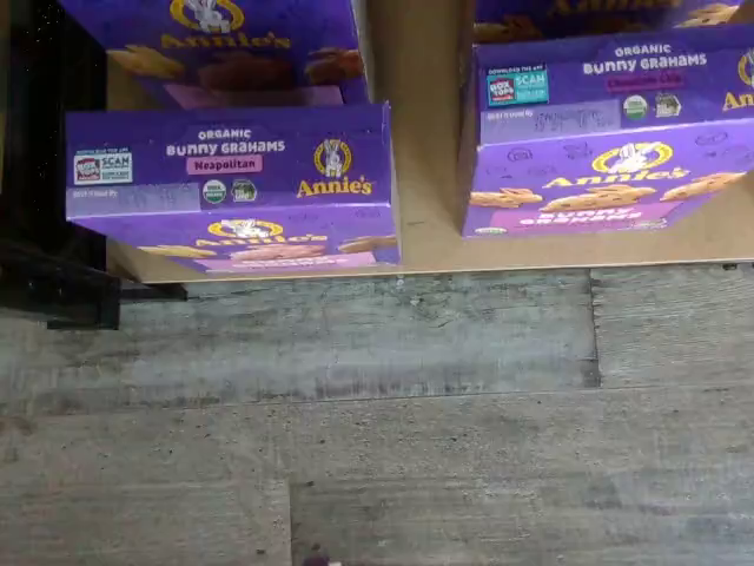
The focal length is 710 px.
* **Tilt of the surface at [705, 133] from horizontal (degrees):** 84
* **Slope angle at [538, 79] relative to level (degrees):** 4
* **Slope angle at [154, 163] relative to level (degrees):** 3
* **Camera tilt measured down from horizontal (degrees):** 80
